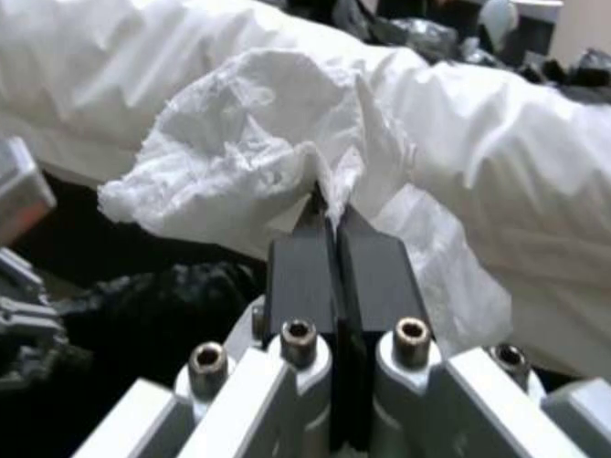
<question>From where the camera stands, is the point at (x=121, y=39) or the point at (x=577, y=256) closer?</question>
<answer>The point at (x=577, y=256)</answer>
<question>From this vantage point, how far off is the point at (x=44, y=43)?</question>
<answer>Approx. 55.8cm</answer>
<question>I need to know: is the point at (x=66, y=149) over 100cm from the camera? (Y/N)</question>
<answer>N</answer>
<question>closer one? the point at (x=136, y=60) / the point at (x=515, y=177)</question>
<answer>The point at (x=515, y=177)</answer>
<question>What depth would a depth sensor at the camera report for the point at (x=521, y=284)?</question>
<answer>Approx. 47.8cm</answer>
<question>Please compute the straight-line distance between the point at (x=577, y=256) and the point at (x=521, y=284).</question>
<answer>Approx. 5.7cm</answer>
